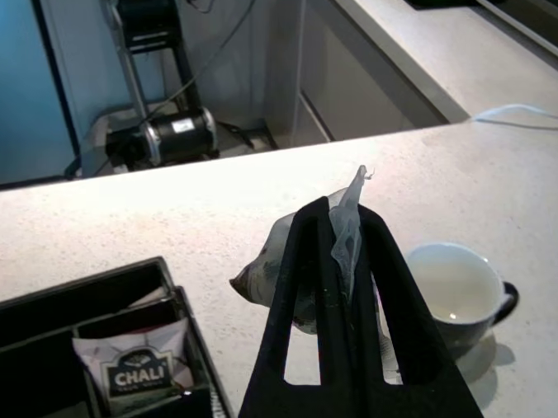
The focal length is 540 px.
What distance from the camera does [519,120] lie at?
779 millimetres

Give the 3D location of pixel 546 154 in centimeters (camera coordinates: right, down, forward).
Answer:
(36.0, -7.4, 72.1)

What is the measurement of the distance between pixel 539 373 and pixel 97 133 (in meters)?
1.517

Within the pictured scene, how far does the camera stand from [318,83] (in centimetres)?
141.7

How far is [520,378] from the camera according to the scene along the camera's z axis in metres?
0.474

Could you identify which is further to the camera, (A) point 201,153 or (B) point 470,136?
(A) point 201,153

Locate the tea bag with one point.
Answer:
[273, 272]

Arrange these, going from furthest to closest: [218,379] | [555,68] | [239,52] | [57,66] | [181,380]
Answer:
[239,52] → [57,66] → [555,68] → [218,379] → [181,380]

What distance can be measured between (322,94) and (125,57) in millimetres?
506

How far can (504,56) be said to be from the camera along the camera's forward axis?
0.926 metres

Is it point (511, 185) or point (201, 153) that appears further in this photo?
point (201, 153)

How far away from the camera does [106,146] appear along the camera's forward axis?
1.649m

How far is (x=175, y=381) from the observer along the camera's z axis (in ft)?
1.326

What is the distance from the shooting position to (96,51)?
1675 mm

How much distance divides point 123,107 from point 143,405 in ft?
5.161

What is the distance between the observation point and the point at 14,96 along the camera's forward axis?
5.391ft

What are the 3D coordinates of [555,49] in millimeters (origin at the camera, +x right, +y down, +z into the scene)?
(445, -257, 872)

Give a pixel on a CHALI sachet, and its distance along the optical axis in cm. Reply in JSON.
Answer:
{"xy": [134, 368], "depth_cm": 39.4}

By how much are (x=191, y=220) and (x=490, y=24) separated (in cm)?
73.6
